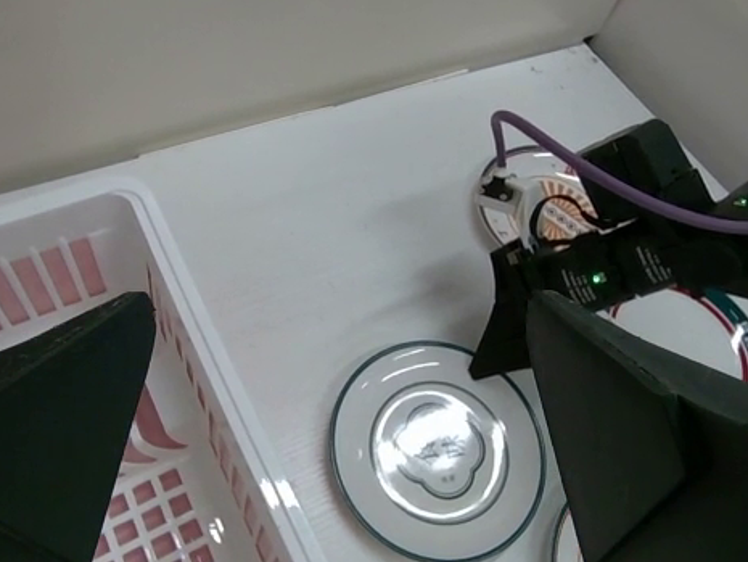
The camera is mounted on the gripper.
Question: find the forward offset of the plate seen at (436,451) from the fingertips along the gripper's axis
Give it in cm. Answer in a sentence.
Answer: Along the gripper's pointing direction, the plate seen at (436,451) lies ahead of the fingertips by 10.8 centimetres.

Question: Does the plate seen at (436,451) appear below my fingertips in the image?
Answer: Yes.

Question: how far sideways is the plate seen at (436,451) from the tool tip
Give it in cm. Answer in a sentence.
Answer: The sideways correction needed to align the end effector with the plate seen at (436,451) is 7.0 centimetres to the right.

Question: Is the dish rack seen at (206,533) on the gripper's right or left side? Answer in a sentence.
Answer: Measured against the claw, the dish rack seen at (206,533) lies left.

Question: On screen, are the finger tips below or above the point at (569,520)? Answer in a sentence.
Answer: The finger tips appear above the point at (569,520) in the image.

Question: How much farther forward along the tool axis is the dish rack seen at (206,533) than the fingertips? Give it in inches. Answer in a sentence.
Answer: The remaining forward travel before the fingers are even with the dish rack seen at (206,533) is 1.4 inches.

